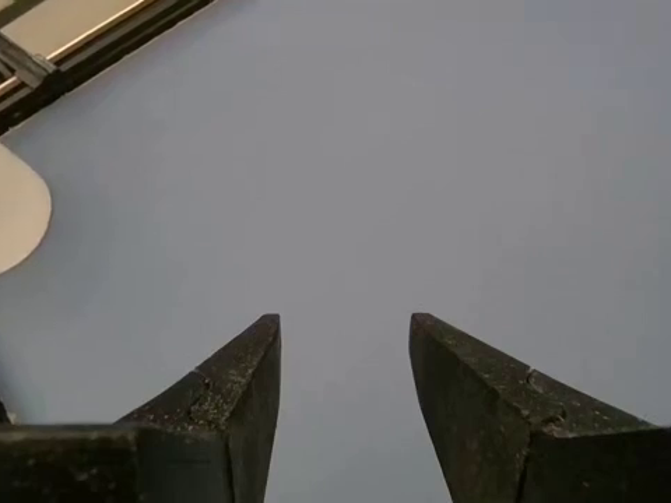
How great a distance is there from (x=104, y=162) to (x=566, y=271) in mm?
345

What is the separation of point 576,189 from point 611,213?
0.090ft

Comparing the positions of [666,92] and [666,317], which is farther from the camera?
[666,92]

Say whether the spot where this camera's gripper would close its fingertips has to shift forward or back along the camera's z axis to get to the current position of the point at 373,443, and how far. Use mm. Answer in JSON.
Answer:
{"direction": "forward", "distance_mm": 169}

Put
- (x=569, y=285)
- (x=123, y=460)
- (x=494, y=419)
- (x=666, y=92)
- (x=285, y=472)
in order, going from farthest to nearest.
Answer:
(x=666, y=92)
(x=569, y=285)
(x=285, y=472)
(x=494, y=419)
(x=123, y=460)

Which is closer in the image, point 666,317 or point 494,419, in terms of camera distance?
point 494,419

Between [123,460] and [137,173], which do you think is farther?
[137,173]

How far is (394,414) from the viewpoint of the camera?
0.930ft

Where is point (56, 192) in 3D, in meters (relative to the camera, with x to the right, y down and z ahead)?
(-0.214, -0.046, 0.332)

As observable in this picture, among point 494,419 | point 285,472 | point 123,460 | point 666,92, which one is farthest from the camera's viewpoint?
point 666,92

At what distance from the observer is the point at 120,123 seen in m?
0.350

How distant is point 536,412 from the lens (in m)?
0.062

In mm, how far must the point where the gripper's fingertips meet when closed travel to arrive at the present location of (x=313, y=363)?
191

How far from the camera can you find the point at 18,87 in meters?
0.339

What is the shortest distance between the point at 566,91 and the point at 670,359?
0.202 metres

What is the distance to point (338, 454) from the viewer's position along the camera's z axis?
276mm

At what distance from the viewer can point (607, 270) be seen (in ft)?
1.021

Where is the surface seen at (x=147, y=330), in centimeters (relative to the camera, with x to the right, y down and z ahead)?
(-12.9, 5.4, 30.0)

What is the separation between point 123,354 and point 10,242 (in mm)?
111

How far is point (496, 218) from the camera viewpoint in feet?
1.059

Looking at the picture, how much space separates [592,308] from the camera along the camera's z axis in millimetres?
303

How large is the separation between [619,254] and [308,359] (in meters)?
0.220

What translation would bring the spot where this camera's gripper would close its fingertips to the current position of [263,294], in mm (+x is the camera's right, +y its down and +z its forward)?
(-52, 9, 197)

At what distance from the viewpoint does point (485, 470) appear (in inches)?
2.84

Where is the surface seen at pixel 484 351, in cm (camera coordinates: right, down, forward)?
(2.7, 1.9, 8.6)

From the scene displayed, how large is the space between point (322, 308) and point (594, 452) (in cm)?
25.8

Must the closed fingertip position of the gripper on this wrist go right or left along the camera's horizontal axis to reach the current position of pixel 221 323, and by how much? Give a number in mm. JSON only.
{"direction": "left", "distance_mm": 80}
